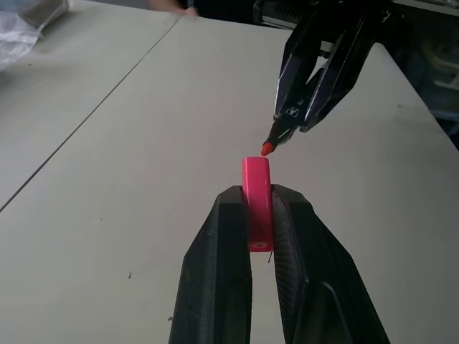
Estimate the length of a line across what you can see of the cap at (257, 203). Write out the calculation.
True size: about 3.2 cm
Endpoints: (254, 156), (261, 251)
Apparent size = sqrt((261 - 254)^2 + (251 - 156)^2) = 95 px
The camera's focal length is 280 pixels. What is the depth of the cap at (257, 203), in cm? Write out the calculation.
Depth = focal length * true size / apparent size = 280 * 3.2 / 95 = 9.4 cm
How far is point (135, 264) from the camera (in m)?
0.170
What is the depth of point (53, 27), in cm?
42.6
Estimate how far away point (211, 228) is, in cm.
7.3
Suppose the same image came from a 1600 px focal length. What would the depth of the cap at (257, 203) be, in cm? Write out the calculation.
Depth = focal length * true size / apparent size = 1600 * 3.2 / 95 = 53.9 cm
